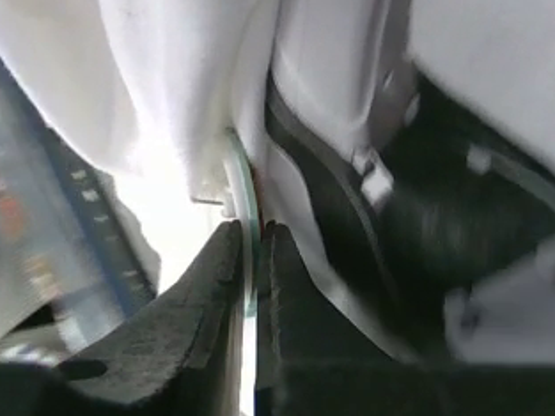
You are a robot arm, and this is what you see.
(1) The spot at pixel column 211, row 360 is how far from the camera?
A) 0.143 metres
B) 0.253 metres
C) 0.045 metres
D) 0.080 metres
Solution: D)
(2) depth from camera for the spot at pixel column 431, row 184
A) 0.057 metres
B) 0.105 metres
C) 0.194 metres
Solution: B)
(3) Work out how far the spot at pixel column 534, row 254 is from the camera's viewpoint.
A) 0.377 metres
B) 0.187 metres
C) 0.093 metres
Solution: C)
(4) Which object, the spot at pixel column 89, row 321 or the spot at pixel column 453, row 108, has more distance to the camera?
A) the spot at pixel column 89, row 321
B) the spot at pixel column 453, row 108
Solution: A)
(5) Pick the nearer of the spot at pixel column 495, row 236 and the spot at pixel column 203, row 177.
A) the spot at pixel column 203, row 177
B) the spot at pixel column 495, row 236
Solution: B)
